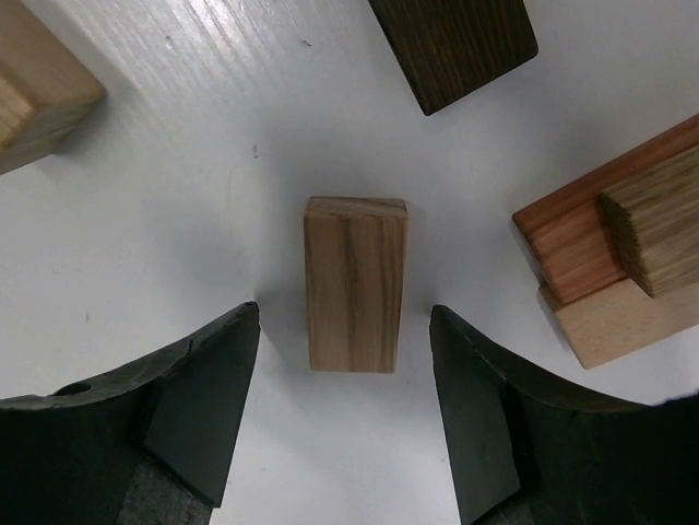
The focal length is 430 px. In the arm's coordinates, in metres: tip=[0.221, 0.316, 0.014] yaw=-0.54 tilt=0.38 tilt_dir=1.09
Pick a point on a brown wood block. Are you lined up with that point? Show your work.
Brown wood block: pixel (355, 235)
Where the gripper would land: (342, 313)
Error right in the image: about 0.005 m
Error up in the image: about 0.034 m
Image right, in the arm's axes = (cos(yaw), sin(yaw)) = (cos(-0.54), sin(-0.54)) = (0.858, -0.514)
Image up, in the arm's axes = (-sin(yaw), cos(yaw)) = (0.514, 0.858)
Move = error right * image right + error up * image up = 0.005 * (0.858, -0.514) + 0.034 * (0.514, 0.858) = (0.022, 0.027) m
New position = tip + move = (0.221, 0.316) + (0.022, 0.027) = (0.243, 0.343) m
Distance to move = sqrt(0.022^2 + 0.027^2) = 0.035 m
Lined up (within 0.02 m)? 0.035 >= 0.02, so no
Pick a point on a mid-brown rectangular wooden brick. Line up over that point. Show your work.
Mid-brown rectangular wooden brick: pixel (564, 229)
Where the gripper would land: (342, 313)
Error right in the image: about 0.063 m
Error up in the image: about 0.039 m
Image right, in the arm's axes = (cos(yaw), sin(yaw)) = (cos(-0.54), sin(-0.54)) = (0.858, -0.514)
Image up, in the arm's axes = (-sin(yaw), cos(yaw)) = (0.514, 0.858)
Move = error right * image right + error up * image up = 0.063 * (0.858, -0.514) + 0.039 * (0.514, 0.858) = (0.074, 0.001) m
New position = tip + move = (0.221, 0.316) + (0.074, 0.001) = (0.295, 0.317) m
Distance to move = sqrt(0.074^2 + 0.001^2) = 0.074 m
Lined up already (within 0.02 m)? 0.074 >= 0.02, so no
